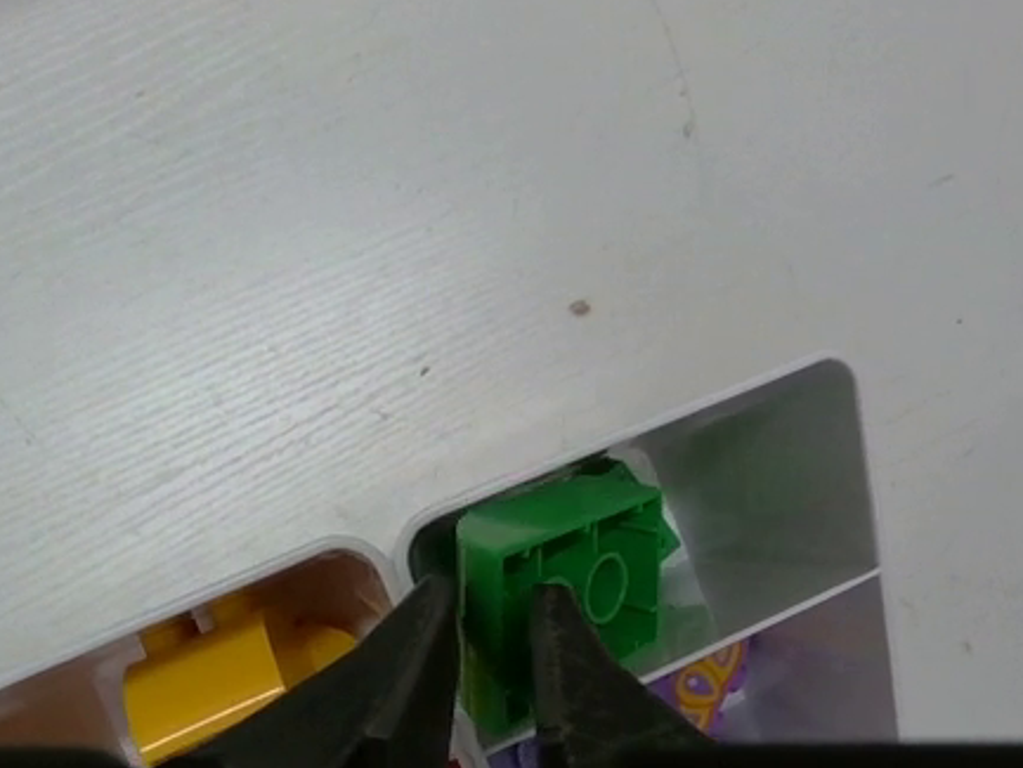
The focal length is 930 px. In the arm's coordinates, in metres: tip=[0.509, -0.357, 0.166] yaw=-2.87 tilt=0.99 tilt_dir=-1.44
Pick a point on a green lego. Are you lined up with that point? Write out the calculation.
Green lego: at (587, 532)
Where the gripper would land if it went straight down: (488, 604)
Offset right in the picture ≈ 0.019 m
Offset up in the picture ≈ 0.012 m
Picture right, in the arm's axes = (cos(yaw), sin(yaw)) = (cos(-2.87), sin(-2.87)) = (-0.963, -0.268)
Picture up, in the arm's axes = (-sin(yaw), cos(yaw)) = (0.268, -0.963)
Move = offset right × picture right + offset up × picture up = 0.019 × (-0.963, -0.268) + 0.012 × (0.268, -0.963) = (-0.015, -0.017) m
New position = tip + move = (0.509, -0.357) + (-0.015, -0.017) = (0.494, -0.374) m
Distance to move = √((-0.015)² + (-0.017)²) = 0.023 m
Lined up (within 0.02 m)? 0.023 ≥ 0.02, so no
